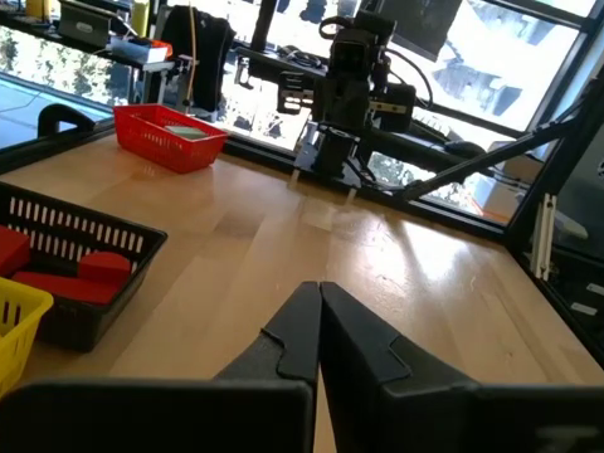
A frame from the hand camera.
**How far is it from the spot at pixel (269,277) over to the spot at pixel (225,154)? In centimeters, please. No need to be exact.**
~40 centimeters

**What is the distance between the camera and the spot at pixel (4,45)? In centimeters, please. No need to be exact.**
~331 centimeters

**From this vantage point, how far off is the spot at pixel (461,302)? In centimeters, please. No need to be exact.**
~52 centimeters

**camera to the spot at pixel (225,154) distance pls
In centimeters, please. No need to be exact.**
~76 centimeters

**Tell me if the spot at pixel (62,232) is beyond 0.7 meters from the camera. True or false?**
false

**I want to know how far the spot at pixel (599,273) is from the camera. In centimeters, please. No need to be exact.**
~79 centimeters

